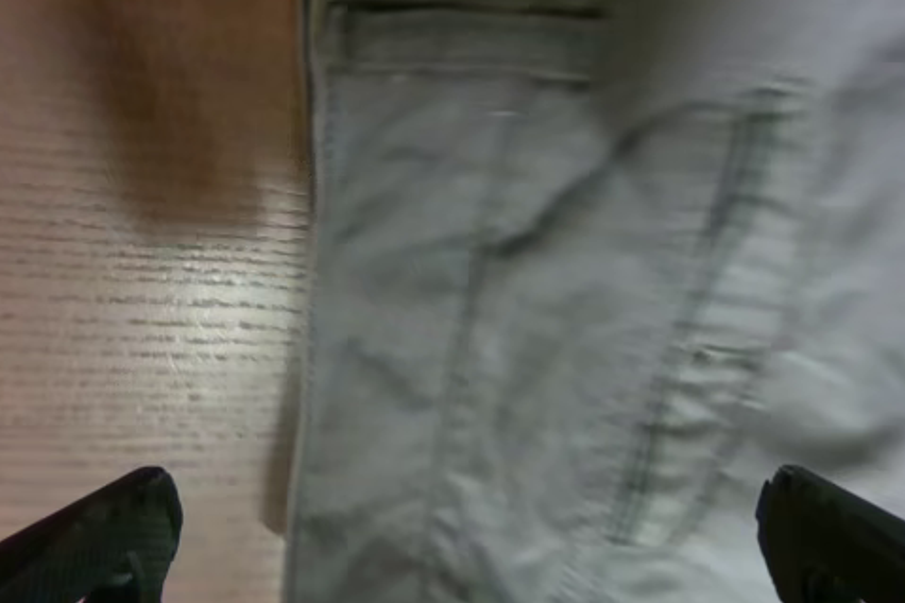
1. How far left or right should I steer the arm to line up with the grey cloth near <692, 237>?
Just about 6.1 cm right.
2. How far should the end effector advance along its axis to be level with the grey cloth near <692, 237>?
Estimated 8.8 cm.
